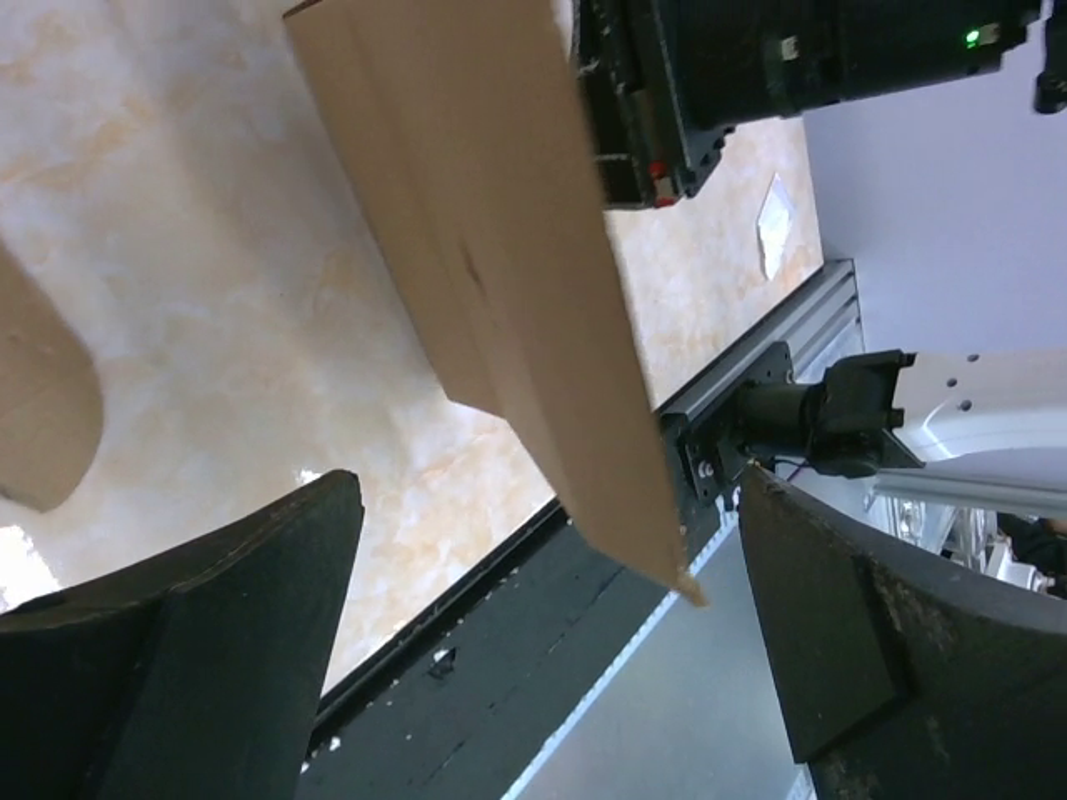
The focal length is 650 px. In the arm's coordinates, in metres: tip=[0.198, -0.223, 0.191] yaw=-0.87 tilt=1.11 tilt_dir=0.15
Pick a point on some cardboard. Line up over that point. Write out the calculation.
Cardboard: at (50, 387)
Spot straight below the gripper: (244, 447)
Error right in the picture ≈ -0.068 m
Error up in the picture ≈ 0.025 m
Picture right, in the arm's axes = (cos(yaw), sin(yaw)) = (cos(-0.87), sin(-0.87)) = (0.645, -0.764)
Picture up, in the arm's axes = (-sin(yaw), cos(yaw)) = (0.764, 0.645)
Move = error right · picture right + error up · picture up = -0.068 · (0.645, -0.764) + 0.025 · (0.764, 0.645) = (-0.025, 0.068) m
Target = tip + move = (0.198, -0.223) + (-0.025, 0.068) = (0.173, -0.155) m
Length of the move = √((-0.025)² + 0.068²) = 0.072 m
Lined up already (within 0.02 m)? 0.072 ≥ 0.02, so no
